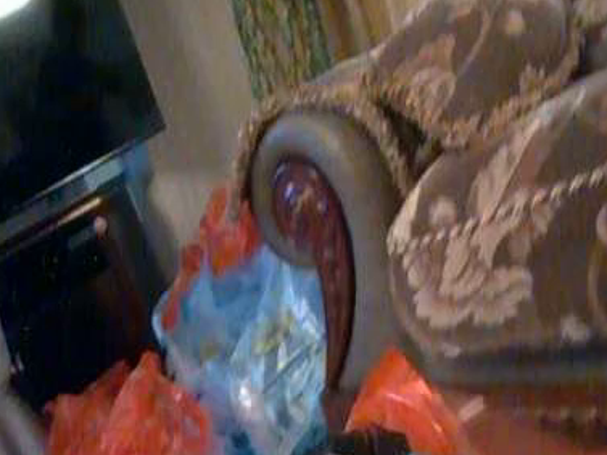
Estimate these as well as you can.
I need to know which is nearer the camera, the spot at pixel x=578, y=171 or the spot at pixel x=219, y=163.
A: the spot at pixel x=219, y=163
B: the spot at pixel x=578, y=171
B
The spot at pixel x=332, y=399 is how far from the camera?
A: 110.3 cm
B: 58.1 cm
A
depth of the spot at pixel x=400, y=143
A: 90.1 cm
B: 54.3 cm
C: 32.8 cm
A
What's the range from the camera to the spot at pixel x=317, y=348?
A: 83.4 cm
B: 119.1 cm
B
Distance from camera: which is greater, the spot at pixel x=411, y=201 or the spot at pixel x=152, y=200?
A: the spot at pixel x=152, y=200
B: the spot at pixel x=411, y=201
A
From the spot at pixel x=317, y=348, how far is the spot at pixel x=400, y=143?
A: 100.9 cm
B: 44.8 cm
C: 67.2 cm
B
